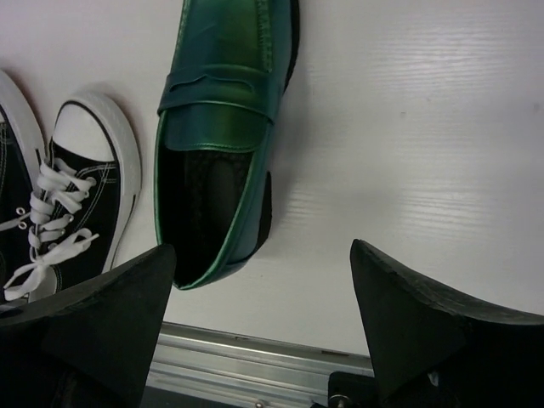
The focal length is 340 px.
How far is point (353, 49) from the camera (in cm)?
26.0
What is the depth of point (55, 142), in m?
0.31
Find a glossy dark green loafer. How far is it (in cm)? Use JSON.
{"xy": [236, 47], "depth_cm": 21.0}
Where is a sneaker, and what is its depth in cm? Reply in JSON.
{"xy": [89, 178], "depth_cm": 31.3}
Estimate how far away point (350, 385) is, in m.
0.36
